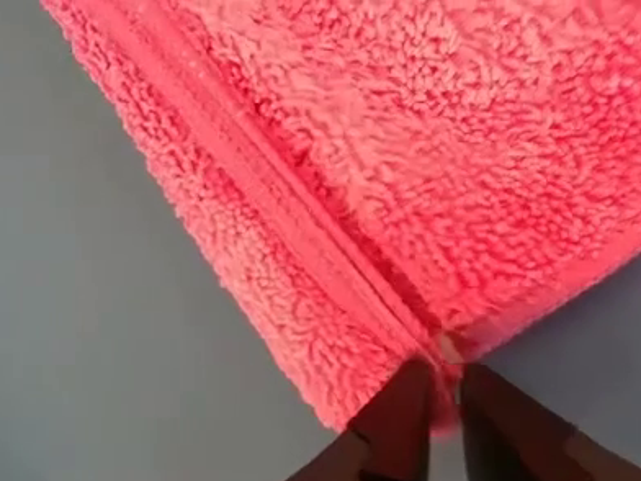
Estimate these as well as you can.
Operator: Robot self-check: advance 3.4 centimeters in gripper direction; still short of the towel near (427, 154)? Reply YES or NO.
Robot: NO
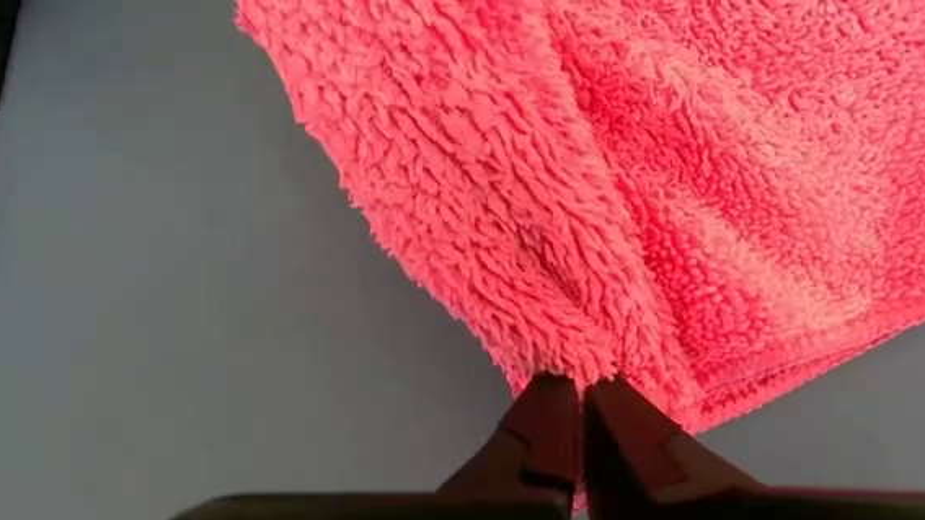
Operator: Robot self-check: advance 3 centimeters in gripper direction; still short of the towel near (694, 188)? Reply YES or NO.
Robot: NO
